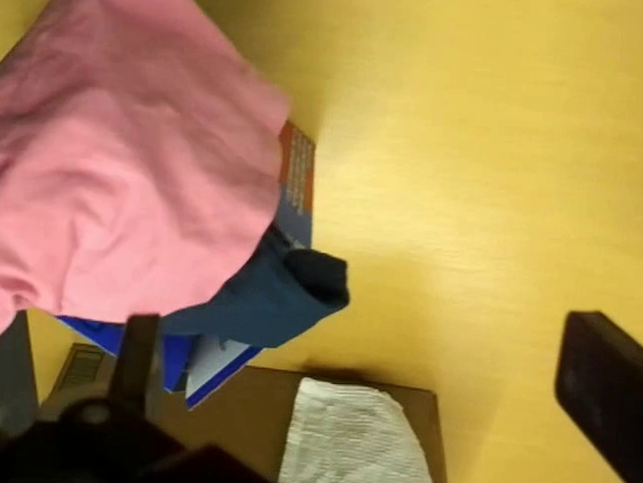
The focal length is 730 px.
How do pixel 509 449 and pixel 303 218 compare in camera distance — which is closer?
pixel 303 218

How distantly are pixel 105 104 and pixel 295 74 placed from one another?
11.78 inches

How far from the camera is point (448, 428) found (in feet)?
3.105

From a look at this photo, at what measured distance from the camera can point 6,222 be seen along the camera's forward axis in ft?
1.240

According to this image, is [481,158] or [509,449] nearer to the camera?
[481,158]

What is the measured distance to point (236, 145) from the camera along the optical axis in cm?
44.5

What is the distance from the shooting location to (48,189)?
0.382 meters

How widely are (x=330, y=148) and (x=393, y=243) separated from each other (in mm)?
130

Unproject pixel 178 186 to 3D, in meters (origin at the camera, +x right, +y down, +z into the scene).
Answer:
(-0.081, -0.032, 0.410)

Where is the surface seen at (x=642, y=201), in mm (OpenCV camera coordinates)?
(295, -37, 722)

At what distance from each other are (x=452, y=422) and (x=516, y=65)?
476 millimetres

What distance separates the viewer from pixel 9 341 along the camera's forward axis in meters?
2.030

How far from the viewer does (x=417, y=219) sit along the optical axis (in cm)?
74.8

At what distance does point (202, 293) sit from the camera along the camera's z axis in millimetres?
429

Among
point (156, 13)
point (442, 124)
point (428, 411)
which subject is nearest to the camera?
point (156, 13)

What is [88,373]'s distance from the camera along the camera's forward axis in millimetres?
885

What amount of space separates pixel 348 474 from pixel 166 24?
53.3cm

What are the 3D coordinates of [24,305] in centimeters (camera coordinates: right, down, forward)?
(-17.1, 3.7, 40.5)

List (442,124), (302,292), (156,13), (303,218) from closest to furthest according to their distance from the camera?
1. (156,13)
2. (302,292)
3. (303,218)
4. (442,124)

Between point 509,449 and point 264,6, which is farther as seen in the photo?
point 509,449

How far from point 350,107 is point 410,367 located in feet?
1.146

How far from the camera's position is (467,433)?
94.8 cm

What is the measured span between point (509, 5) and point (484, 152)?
5.34 inches
